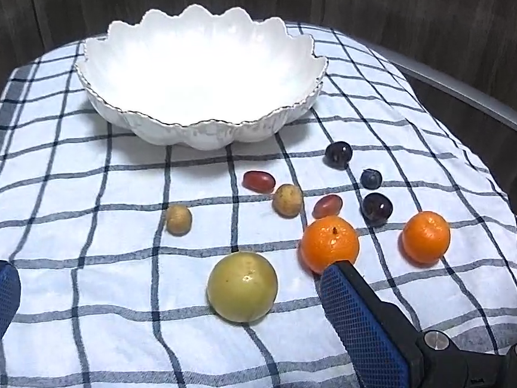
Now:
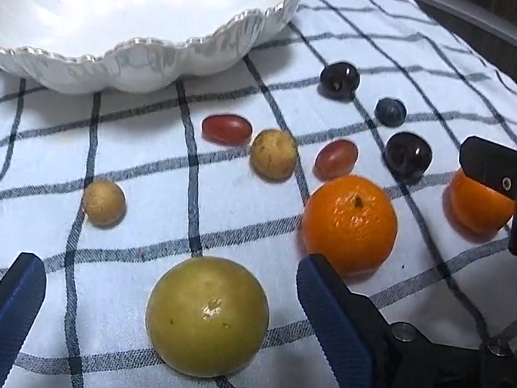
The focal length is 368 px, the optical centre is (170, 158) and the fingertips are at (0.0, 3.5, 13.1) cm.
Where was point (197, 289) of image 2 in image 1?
[241, 264]
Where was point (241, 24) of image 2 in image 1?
[277, 115]
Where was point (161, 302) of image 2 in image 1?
[219, 273]
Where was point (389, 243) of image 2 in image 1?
[352, 258]
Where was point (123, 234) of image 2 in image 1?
[189, 240]
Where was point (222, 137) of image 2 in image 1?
[255, 186]
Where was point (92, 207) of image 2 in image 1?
[173, 221]
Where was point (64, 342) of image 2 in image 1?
[149, 302]
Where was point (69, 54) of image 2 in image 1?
[164, 120]
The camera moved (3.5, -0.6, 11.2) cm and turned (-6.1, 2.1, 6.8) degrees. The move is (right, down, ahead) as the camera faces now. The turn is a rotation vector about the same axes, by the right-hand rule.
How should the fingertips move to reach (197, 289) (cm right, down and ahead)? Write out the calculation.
Same point in image 1: (241, 264)
Lens distortion: small
Corrected for the turn = (241, 264) rotated by (6.1, -2.1, -6.8) degrees = (235, 214)
Parallax in y = 214 − 289 = -75 px
Pixels from centre = 214 − 158 = 56 px
Depth = (focal length × move down − pixels from centre × move ahead) / parallax = (368 × (-0.6) − 56 × 11.2) / (-75) = (-220.8 − 627.2) / (-75) = -848 / (-75) = 11.3 cm
Right of the camera ≈ 0.9 cm
Down from the camera ≈ 4.2 cm
From the fingertips = (right, down, depth) − fingertips = (0.9, 4.2, 11.3) − (0.0, 3.5, 13.1) = (0.9, 0.7, -1.8) cm
Between the fingers? yes
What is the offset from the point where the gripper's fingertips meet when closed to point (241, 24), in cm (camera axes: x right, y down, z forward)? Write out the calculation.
Same point in image 1: (277, 115)
Lens distortion: too large to triangulate
Estimated depth ≈ 18.8 cm
Right of the camera ≈ 3.9 cm
Down from the camera ≈ -7.3 cm
From the fingertips = (right, down, depth) − fingertips = (3.9, -7.3, 18.8) − (0.0, 3.5, 13.1) = (3.9, -10.8, 5.7) cm
Between the fingers? no
